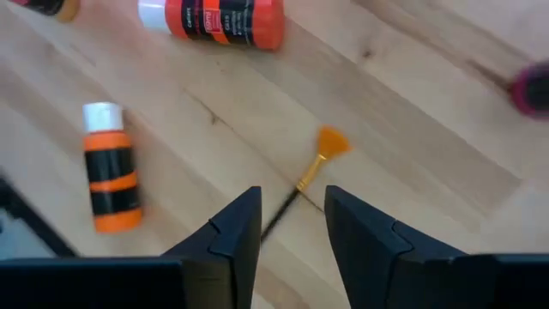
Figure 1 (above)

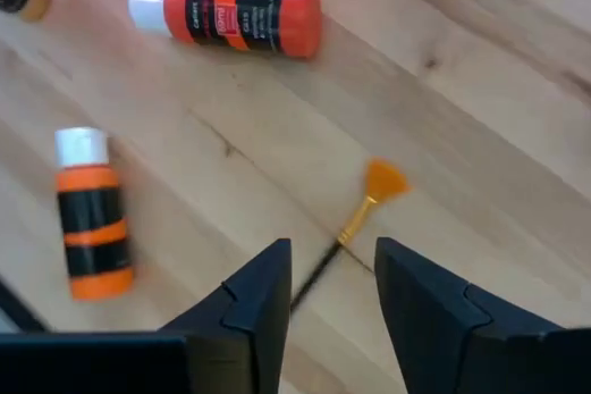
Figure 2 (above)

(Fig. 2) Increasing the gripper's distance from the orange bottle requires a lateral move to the right.
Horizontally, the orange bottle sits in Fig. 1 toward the left.
